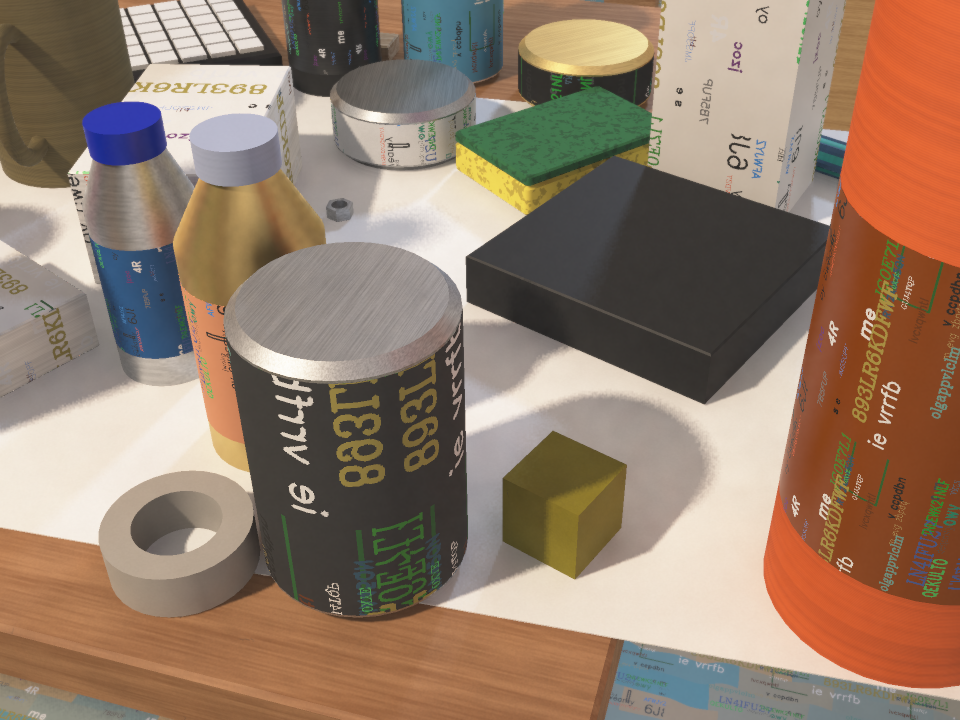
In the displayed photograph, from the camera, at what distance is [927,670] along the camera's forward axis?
14.25 inches

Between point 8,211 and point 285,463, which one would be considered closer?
point 285,463

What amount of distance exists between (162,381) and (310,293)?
16.6 centimetres

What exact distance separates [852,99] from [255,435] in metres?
1.935

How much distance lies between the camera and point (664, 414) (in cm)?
47.8

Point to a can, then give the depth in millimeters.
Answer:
(401, 113), 633 millimeters

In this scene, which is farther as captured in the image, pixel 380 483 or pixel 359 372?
pixel 380 483

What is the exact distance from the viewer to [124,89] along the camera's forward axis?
640 millimetres

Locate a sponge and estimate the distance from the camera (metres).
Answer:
(552, 145), 0.624 metres

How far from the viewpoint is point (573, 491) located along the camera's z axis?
39.6 centimetres

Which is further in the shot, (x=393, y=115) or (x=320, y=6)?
(x=320, y=6)

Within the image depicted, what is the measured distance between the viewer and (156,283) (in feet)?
1.529

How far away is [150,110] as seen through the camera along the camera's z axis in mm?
450

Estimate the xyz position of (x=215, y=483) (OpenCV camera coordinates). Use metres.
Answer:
(-0.097, 0.045, 0.420)

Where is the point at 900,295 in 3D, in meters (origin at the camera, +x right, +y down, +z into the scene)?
(0.109, -0.017, 0.295)

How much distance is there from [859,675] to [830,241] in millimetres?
146

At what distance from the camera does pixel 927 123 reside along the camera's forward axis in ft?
0.886

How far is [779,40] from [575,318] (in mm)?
165

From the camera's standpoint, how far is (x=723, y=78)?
55.6 centimetres
